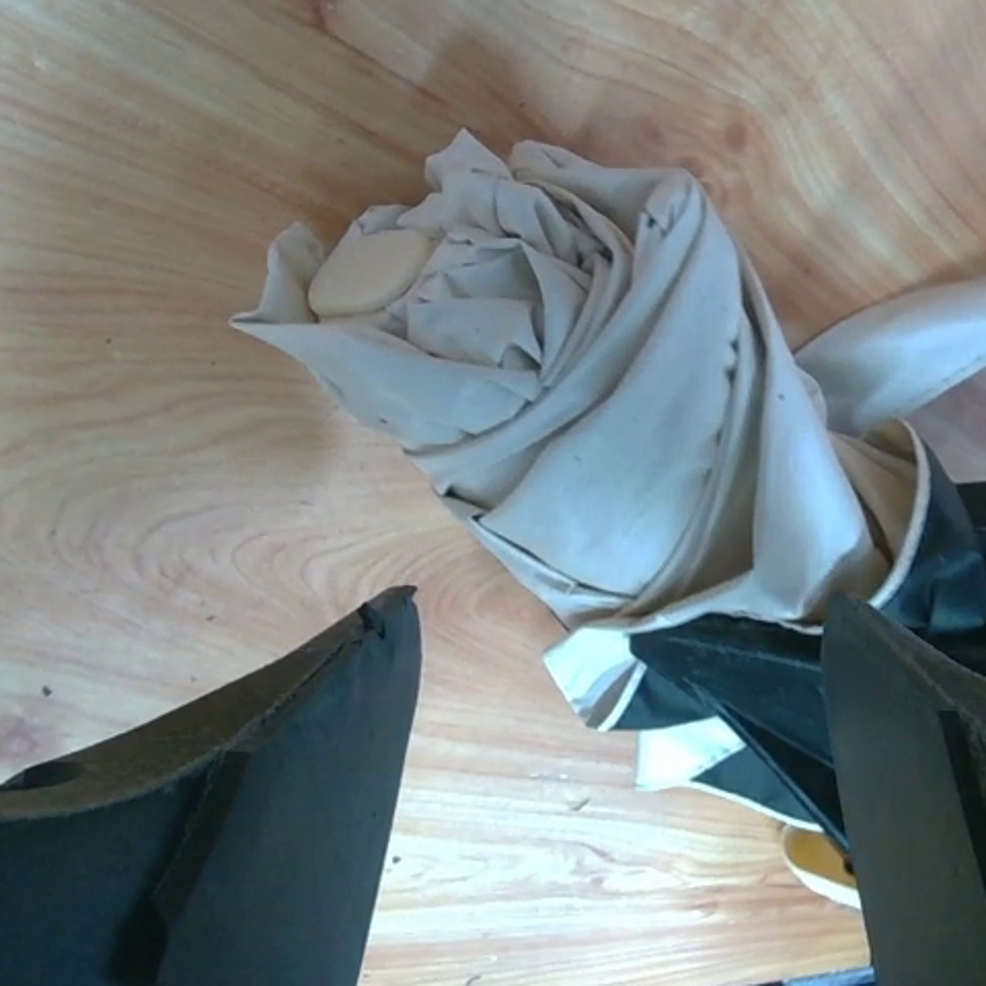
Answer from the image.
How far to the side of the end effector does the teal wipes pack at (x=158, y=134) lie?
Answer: Teal wipes pack not found
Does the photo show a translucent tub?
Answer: No
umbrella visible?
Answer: Yes
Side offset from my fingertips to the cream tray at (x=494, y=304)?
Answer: Not in frame
